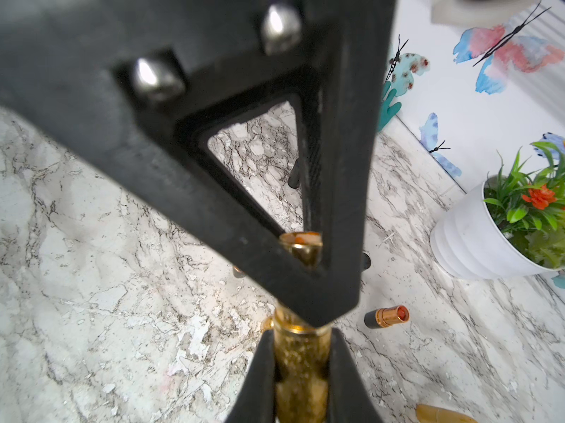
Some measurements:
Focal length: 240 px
How far from the camera would you say the spot at column 38, row 250 is? It's about 257 mm away.
Of the spot at column 416, row 342 and the spot at column 152, row 385, which lies nearer to the camera? The spot at column 152, row 385, it seems.
Could you estimate how far the spot at column 482, row 202 is from the camera? It's roughly 282 mm from the lens.
From the viewpoint of this shot, is the spot at column 400, row 71 under 220 mm away? Write 1 for yes and 0 for no. 0
Distance from the spot at column 400, row 71 to the spot at column 305, row 375? That's roughly 619 mm.
